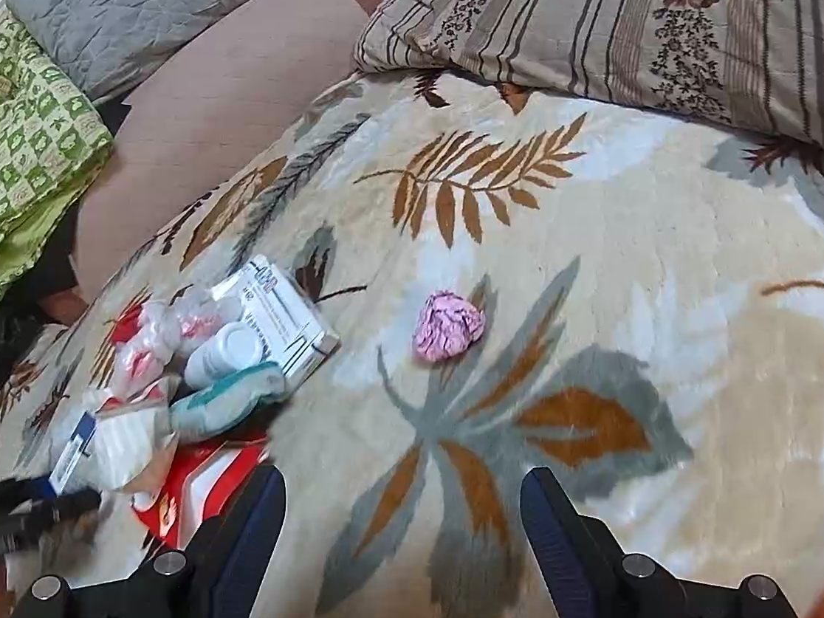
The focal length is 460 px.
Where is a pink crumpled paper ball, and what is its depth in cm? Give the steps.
Pixel: (449, 325)
Endpoints: (426, 363), (465, 299)
Span in pixels = √((465 − 426)² + (363 − 299)²) = 75 px
Real span ≈ 3.4 cm
Depth = focal length × real span / span in pixels = 460 × 3.4 / 75 = 20.9 cm
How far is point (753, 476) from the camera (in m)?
0.119
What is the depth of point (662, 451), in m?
0.140
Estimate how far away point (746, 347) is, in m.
0.140
